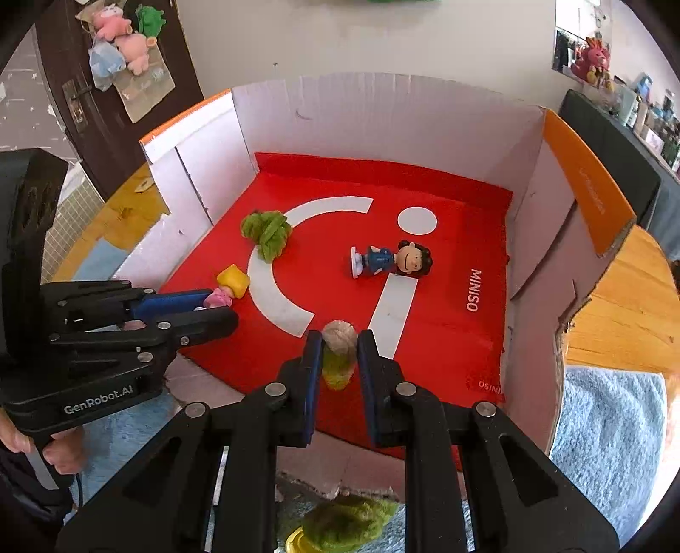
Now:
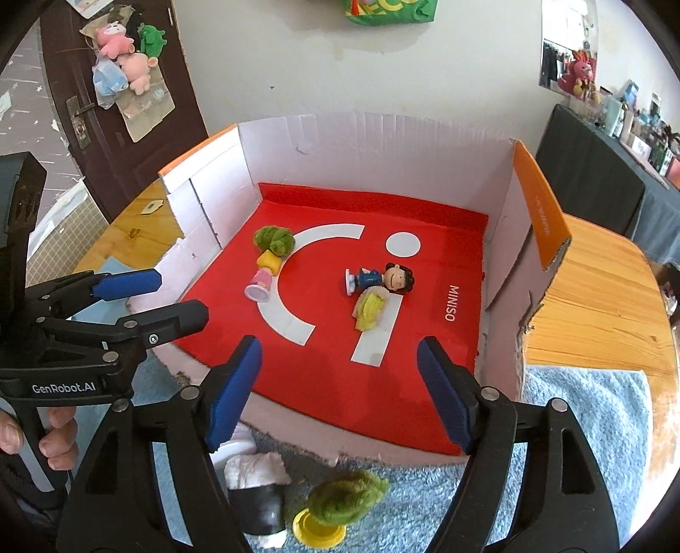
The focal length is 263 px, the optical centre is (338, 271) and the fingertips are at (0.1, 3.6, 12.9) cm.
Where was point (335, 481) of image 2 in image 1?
[336, 504]
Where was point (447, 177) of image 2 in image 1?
[466, 146]
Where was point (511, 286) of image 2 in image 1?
[545, 274]
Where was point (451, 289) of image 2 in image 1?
[473, 273]
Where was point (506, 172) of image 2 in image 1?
[534, 144]
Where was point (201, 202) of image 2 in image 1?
[188, 173]
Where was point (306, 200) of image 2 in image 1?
[308, 171]
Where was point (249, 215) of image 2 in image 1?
[244, 188]
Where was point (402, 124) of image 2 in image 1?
[417, 85]
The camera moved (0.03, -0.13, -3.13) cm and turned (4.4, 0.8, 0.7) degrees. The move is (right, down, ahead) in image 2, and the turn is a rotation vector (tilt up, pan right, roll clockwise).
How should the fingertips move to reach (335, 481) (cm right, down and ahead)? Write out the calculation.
In image 1: (336, 504)
Lens distortion: too large to triangulate
Estimated depth ≈ 10.3 cm
Right of the camera ≈ -0.1 cm
Down from the camera ≈ 10.8 cm
From the fingertips = (right, down, depth) − fingertips = (-0.1, 10.8, 10.3) − (0.1, 3.6, 12.9) = (-0.2, 7.2, -2.6) cm
Is that point where the fingertips would close? no
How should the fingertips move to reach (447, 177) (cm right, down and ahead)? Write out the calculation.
In image 1: (466, 146)
Lens distortion: too large to triangulate
Estimated depth ≈ 20.6 cm
Right of the camera ≈ 9.6 cm
Down from the camera ≈ -8.3 cm
From the fingertips = (right, down, depth) − fingertips = (9.6, -8.3, 20.6) − (0.1, 3.6, 12.9) = (9.5, -11.9, 7.7) cm
Is that point where the fingertips would close? no
